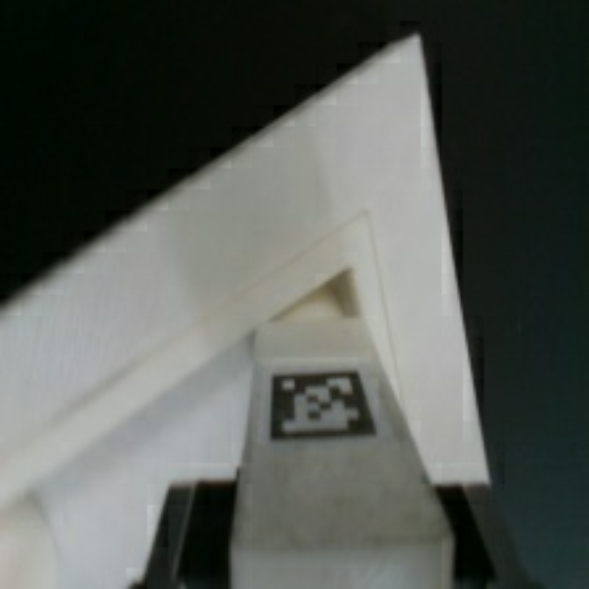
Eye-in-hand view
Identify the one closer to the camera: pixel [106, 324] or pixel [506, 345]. Pixel [106, 324]
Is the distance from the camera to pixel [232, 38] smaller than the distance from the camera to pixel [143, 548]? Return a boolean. True
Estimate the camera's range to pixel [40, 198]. Around 0.136m
